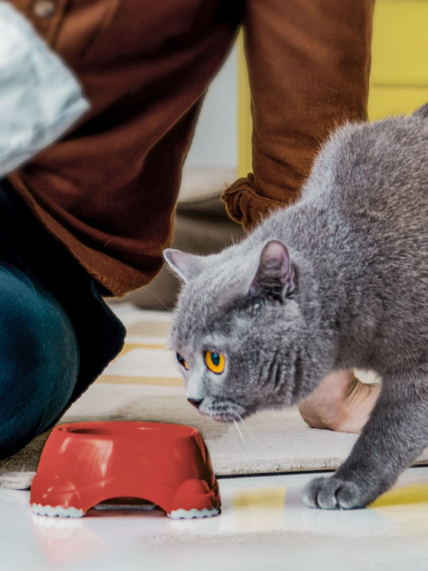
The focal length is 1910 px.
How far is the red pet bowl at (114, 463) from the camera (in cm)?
128.3
